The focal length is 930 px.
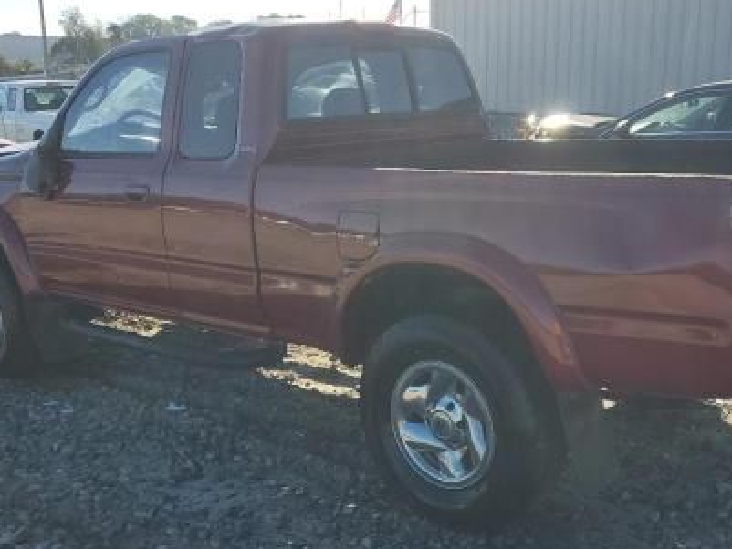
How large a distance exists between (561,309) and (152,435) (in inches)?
99.4

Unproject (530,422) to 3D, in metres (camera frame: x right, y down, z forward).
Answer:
(0.59, 0.54, 3.32)

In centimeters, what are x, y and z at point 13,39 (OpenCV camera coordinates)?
(-2648, -1776, 7396)

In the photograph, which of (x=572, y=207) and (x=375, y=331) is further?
(x=375, y=331)

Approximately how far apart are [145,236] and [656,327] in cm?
266

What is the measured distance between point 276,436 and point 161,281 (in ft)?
3.11

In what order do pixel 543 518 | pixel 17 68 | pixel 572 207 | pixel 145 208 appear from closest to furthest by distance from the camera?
1. pixel 572 207
2. pixel 543 518
3. pixel 145 208
4. pixel 17 68

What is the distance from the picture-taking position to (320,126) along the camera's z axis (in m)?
4.33

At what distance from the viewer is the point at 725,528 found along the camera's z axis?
3537 millimetres

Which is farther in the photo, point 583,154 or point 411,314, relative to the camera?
point 583,154

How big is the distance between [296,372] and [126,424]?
1.09 metres

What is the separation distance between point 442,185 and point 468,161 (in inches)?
67.6

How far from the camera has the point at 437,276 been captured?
3572 millimetres

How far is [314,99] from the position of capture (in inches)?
171

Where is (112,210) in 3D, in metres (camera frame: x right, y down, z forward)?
(-1.25, -0.31, 4.79)

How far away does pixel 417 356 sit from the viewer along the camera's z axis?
3.62 metres

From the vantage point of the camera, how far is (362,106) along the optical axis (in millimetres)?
4581

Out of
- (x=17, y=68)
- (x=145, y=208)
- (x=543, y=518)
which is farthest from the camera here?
(x=17, y=68)

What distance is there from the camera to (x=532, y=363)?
3.40m

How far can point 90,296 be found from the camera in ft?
17.1

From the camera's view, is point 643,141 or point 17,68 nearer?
point 643,141

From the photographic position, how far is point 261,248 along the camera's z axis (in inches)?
159

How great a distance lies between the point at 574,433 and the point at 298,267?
1333 mm
